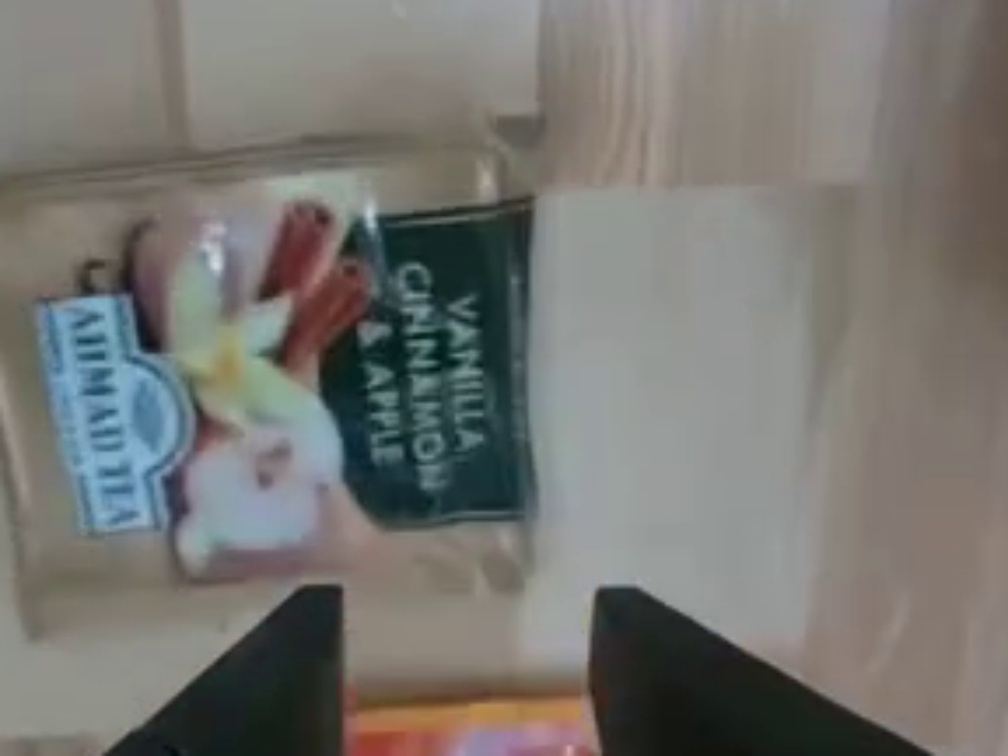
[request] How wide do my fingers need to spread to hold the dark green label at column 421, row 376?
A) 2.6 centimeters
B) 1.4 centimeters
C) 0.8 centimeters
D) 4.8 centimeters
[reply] A
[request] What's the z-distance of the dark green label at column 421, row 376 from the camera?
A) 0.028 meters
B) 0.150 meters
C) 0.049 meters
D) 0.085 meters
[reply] B
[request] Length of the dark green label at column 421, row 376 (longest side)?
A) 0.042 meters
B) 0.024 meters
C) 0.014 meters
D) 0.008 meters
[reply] A
